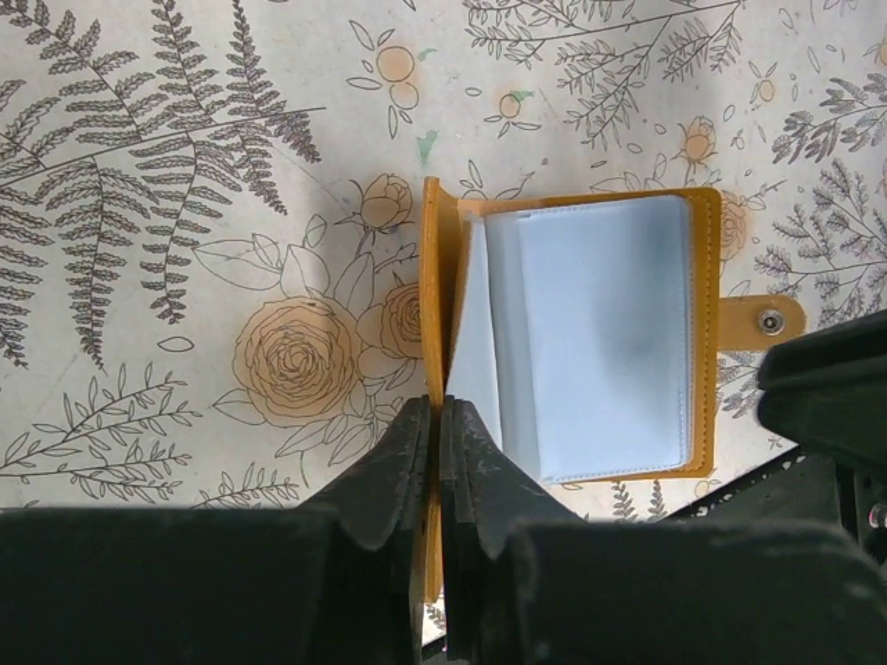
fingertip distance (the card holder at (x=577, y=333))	0.069 m.
